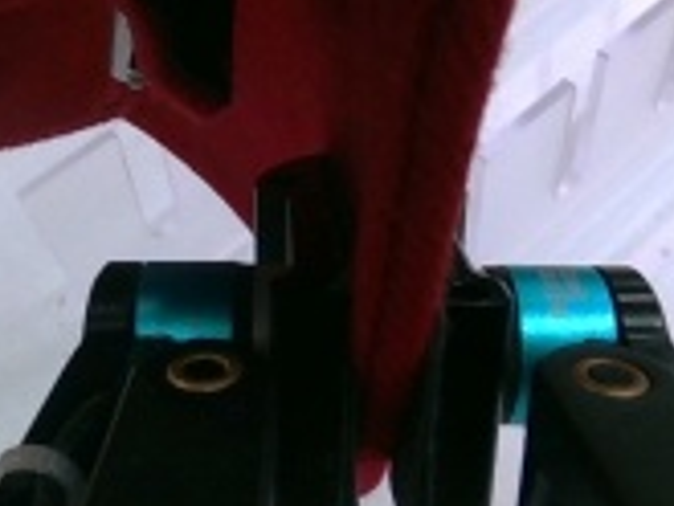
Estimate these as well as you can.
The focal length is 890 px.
(1) Estimate how far from the lens the surface at (647,91) is. (Unit: cm) No need to be exact.
Solution: 22 cm.
(2) the surface at (247,410) further than 3 cm from cam
Return a boolean.
Solution: True
(3) How far is the surface at (541,352) away from the surface at (226,361) (cm)? No need to be exact.
Solution: 3 cm.
(4) If I'm looking through this camera, how far away is the surface at (541,352) (cm)? No need to be exact.
Solution: 9 cm.
(5) Is it the surface at (226,361) or the surface at (22,238) that's farther from the camera?
Solution: The surface at (22,238).
(6) does the camera sit more than 10 cm from the surface at (218,381)
Return a boolean.
Solution: False
(7) How far is it from the surface at (218,381) over to the surface at (22,238) (cm)? No need to be exact.
Solution: 21 cm.
(8) If I'm looking through this camera, how far away is the surface at (508,206) (cm)? No need to be exact.
Solution: 21 cm.
